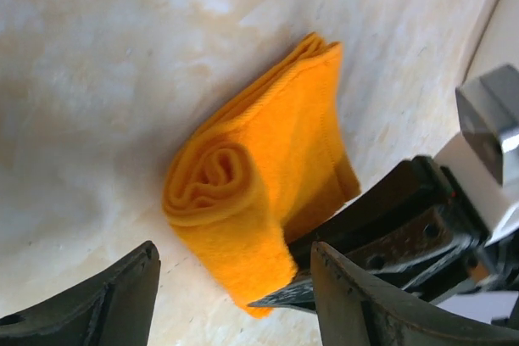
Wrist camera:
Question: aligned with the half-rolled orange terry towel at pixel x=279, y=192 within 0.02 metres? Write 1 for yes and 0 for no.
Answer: 0

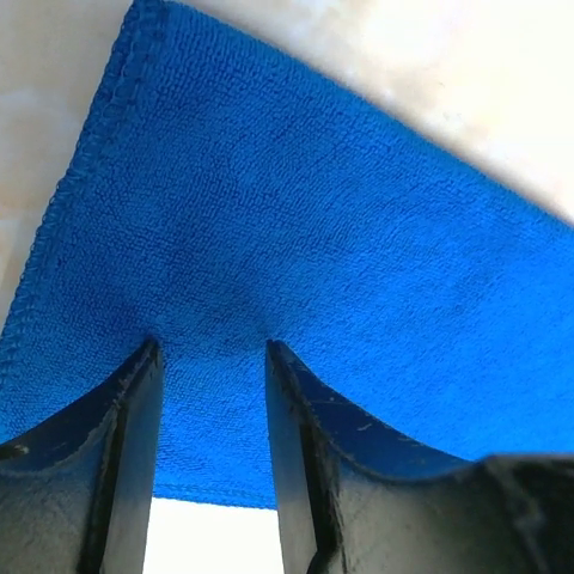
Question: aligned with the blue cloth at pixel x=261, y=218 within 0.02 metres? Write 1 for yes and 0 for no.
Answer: 0

